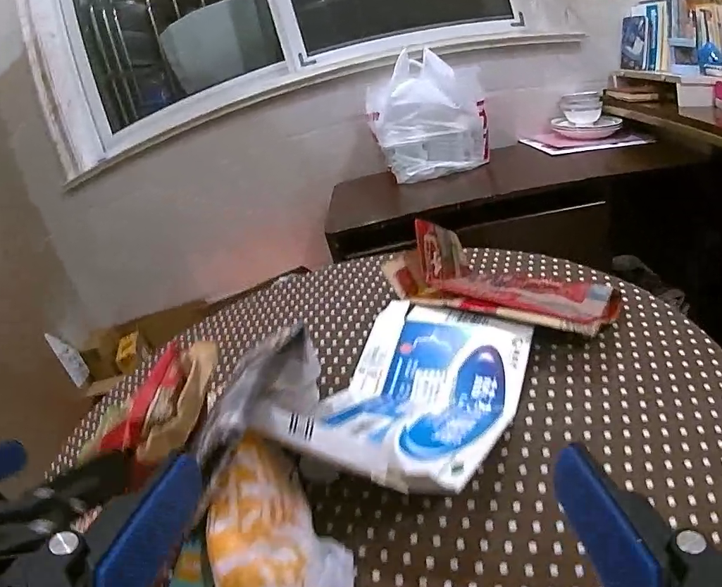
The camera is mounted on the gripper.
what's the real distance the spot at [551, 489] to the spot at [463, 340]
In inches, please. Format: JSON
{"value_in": 4.9}
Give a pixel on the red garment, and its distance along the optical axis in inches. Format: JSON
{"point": null, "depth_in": null}
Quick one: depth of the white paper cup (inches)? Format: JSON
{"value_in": null}
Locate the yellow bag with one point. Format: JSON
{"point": [258, 546]}
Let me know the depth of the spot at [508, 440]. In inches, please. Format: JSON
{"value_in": 8.8}
